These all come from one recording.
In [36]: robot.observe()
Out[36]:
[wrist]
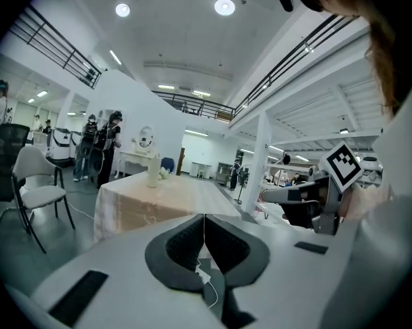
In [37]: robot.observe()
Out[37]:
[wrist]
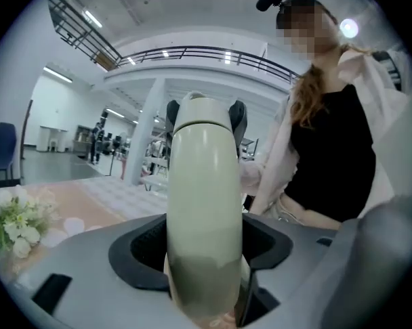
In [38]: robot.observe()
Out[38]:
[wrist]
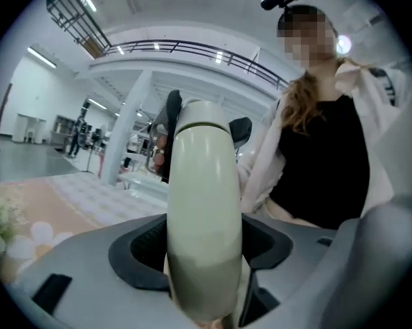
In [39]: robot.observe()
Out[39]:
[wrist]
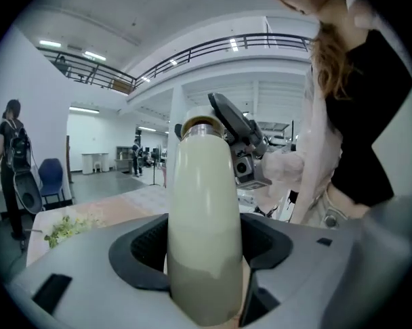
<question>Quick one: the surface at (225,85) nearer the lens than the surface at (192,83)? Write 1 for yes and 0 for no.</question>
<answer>0</answer>
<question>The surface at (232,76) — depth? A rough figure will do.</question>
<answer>Roughly 1.4 metres</answer>
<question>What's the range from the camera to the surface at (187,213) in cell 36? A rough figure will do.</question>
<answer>Roughly 0.4 metres</answer>
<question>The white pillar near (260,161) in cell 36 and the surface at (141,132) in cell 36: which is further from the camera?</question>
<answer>The surface at (141,132) in cell 36</answer>
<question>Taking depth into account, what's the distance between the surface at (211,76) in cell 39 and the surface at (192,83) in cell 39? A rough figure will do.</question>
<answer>Roughly 0.4 metres</answer>
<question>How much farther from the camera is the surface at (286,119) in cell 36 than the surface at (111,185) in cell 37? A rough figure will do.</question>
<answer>1.9 metres</answer>
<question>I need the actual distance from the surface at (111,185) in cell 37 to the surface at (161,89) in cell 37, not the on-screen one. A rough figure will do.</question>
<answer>Roughly 2.0 metres</answer>
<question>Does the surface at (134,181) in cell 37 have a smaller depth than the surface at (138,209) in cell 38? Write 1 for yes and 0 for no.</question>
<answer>0</answer>
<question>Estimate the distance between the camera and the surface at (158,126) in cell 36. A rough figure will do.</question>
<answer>Roughly 2.6 metres</answer>
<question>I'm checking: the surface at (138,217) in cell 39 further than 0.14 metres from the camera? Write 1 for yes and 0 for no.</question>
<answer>1</answer>
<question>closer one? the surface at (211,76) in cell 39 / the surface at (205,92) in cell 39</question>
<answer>The surface at (211,76) in cell 39</answer>
